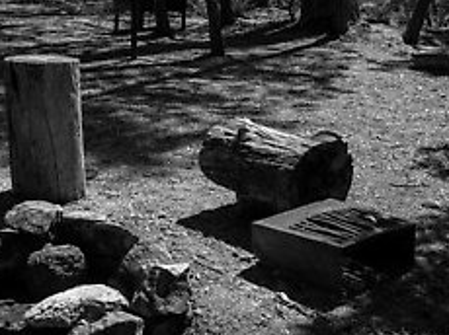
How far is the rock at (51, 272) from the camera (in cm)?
401.2
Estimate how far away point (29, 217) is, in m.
4.223
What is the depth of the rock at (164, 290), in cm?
378.9
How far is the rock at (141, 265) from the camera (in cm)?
400.8
